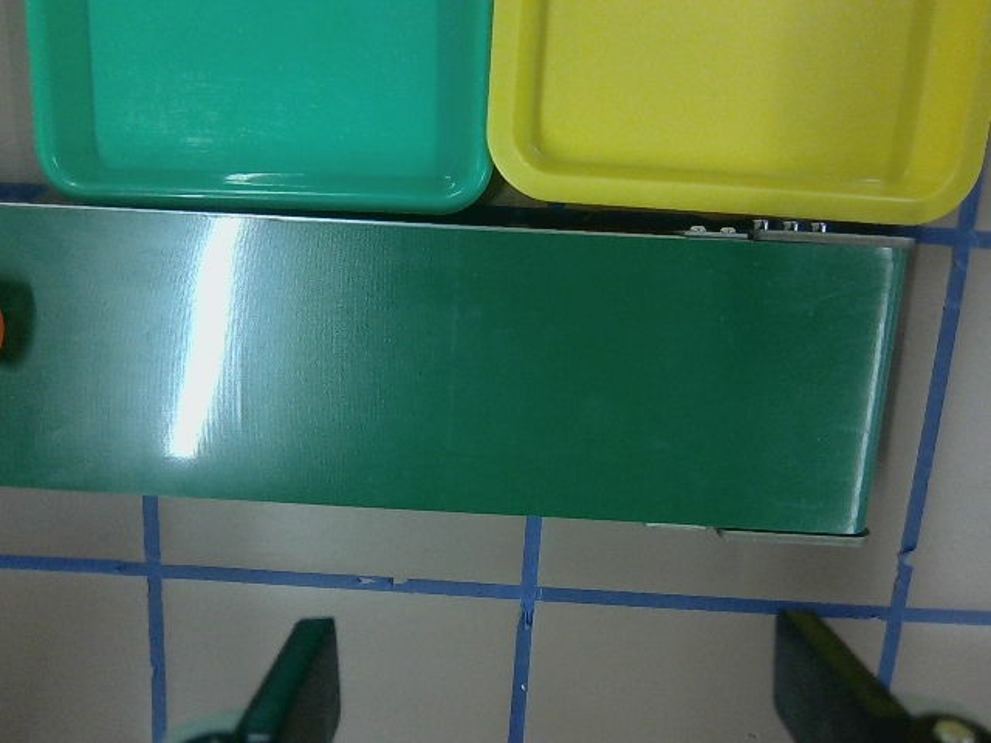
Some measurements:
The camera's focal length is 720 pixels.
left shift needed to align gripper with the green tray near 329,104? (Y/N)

Y

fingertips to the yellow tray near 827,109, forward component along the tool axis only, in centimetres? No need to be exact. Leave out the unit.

26

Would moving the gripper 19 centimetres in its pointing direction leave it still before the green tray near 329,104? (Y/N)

Y

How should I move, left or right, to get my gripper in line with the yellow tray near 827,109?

right

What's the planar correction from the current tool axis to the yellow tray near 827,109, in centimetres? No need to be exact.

right 17; up 18

